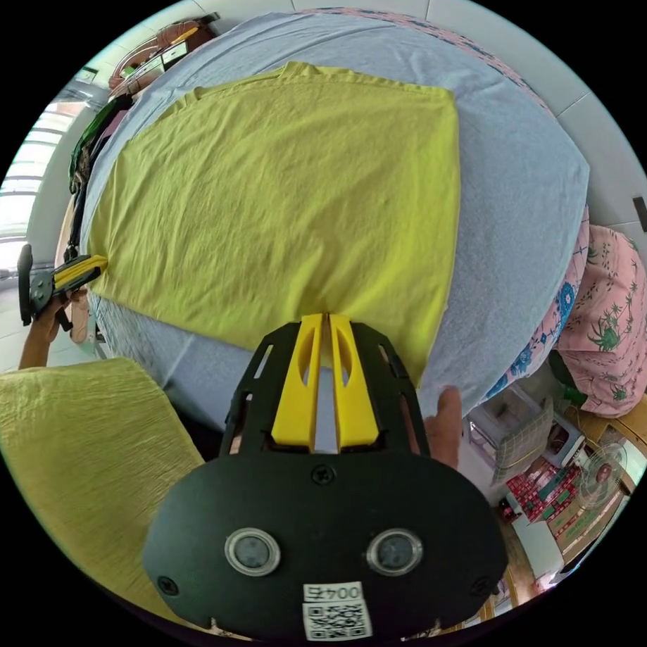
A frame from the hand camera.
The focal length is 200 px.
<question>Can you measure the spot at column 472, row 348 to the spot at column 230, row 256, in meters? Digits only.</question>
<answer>0.315</answer>
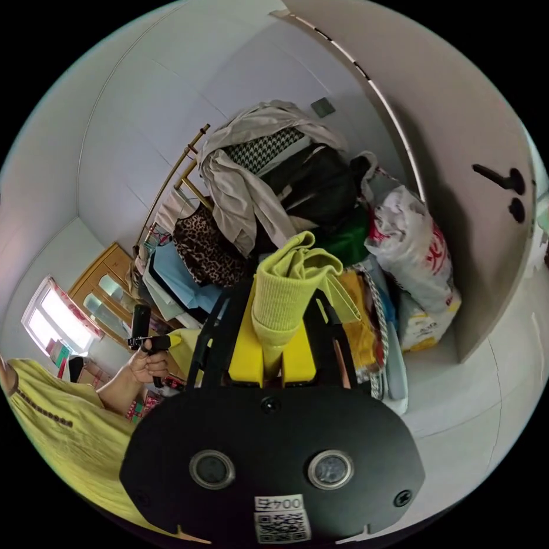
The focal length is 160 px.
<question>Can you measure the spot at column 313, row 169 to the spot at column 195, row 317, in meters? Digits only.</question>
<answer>1.300</answer>
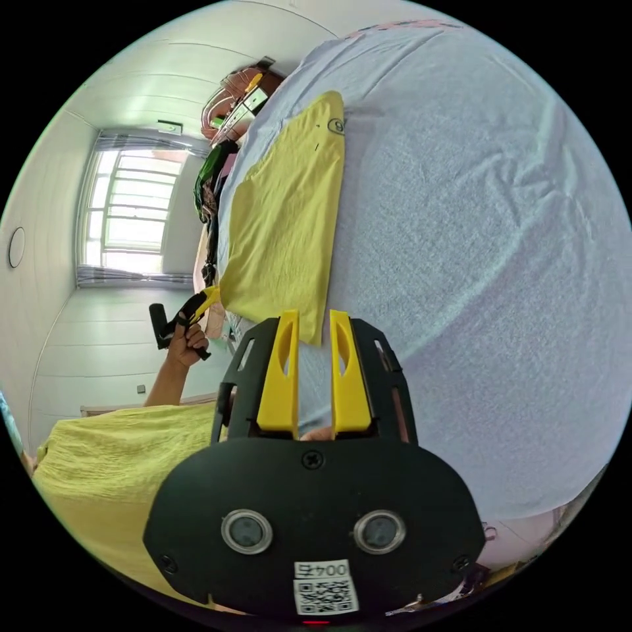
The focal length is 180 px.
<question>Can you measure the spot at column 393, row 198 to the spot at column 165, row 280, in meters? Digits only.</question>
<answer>4.520</answer>
